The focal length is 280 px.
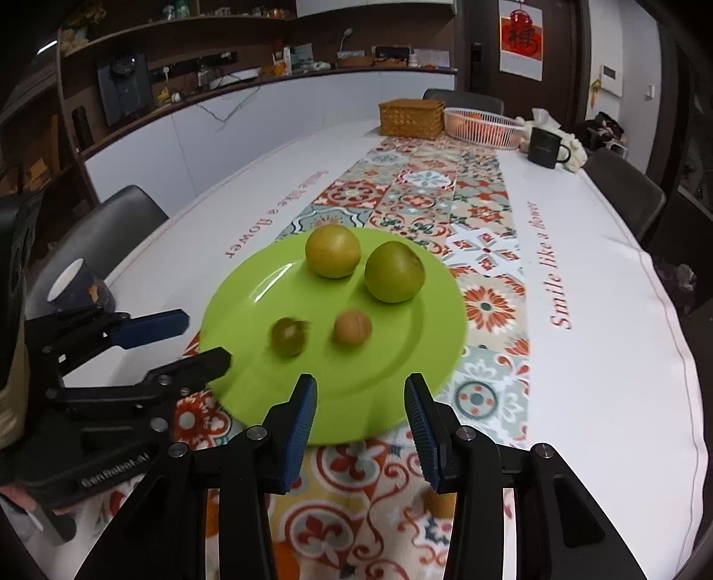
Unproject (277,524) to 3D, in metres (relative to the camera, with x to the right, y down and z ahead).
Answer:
(-0.051, 0.134, 0.125)

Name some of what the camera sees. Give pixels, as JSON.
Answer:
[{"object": "white wire basket", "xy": [484, 125]}]

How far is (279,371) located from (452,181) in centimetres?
40.6

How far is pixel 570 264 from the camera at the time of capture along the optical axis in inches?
10.49

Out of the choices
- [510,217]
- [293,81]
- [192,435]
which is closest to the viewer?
[192,435]

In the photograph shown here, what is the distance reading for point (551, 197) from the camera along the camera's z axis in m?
0.393

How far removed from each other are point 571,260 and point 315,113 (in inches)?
70.71

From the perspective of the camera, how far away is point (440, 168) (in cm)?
46.5

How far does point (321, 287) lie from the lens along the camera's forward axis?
0.829 ft

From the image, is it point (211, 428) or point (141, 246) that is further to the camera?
point (141, 246)

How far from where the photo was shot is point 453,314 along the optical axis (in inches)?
7.98

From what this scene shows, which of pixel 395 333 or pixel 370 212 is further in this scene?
pixel 370 212

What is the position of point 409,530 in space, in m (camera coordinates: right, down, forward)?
(0.029, 0.132, 0.121)

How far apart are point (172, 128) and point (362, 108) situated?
1255 mm

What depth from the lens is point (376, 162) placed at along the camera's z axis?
1.630ft

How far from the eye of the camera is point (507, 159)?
0.533 meters

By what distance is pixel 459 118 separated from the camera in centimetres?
58.6

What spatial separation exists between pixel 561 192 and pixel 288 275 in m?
0.546
